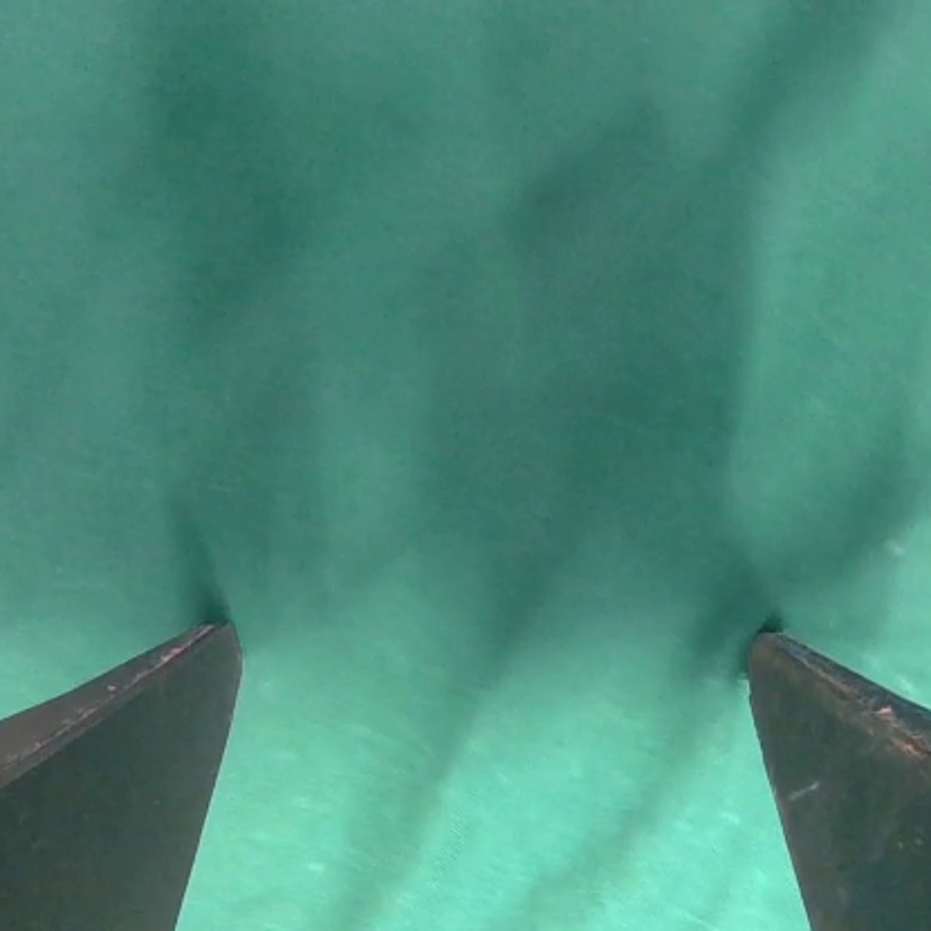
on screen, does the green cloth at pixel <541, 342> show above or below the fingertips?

Above.

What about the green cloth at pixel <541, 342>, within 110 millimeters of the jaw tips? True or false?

True.

